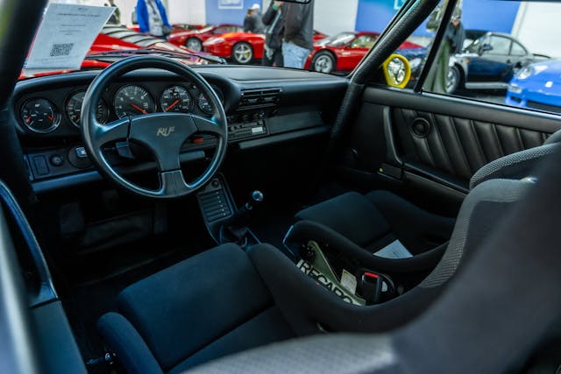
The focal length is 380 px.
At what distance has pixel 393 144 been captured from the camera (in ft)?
7.39

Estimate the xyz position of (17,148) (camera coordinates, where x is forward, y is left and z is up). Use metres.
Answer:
(1.11, 0.77, 0.11)

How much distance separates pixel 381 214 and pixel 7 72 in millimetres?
1569

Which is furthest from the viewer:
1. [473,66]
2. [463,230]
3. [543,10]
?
[543,10]

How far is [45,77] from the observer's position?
145 cm

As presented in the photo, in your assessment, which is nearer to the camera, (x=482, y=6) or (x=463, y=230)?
(x=463, y=230)

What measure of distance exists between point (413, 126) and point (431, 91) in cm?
26

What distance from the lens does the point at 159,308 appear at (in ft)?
3.76

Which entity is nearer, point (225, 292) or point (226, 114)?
point (225, 292)

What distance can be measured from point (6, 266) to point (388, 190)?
2090 mm

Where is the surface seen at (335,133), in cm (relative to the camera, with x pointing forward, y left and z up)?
(248, -36, 35)

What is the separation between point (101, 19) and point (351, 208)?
4.25 feet

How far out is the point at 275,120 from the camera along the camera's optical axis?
2289 mm

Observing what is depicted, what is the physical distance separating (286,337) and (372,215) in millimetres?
926

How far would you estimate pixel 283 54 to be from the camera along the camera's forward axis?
4426mm

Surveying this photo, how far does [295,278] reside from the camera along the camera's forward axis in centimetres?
108

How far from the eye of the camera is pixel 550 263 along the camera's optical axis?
1.02ft

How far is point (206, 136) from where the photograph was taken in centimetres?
193

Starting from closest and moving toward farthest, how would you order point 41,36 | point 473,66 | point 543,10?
point 41,36
point 473,66
point 543,10

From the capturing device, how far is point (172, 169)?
1429 mm

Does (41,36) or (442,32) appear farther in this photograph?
(442,32)

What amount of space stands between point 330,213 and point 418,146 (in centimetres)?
75

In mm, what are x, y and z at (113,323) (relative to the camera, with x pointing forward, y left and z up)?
(1051, 465, -380)
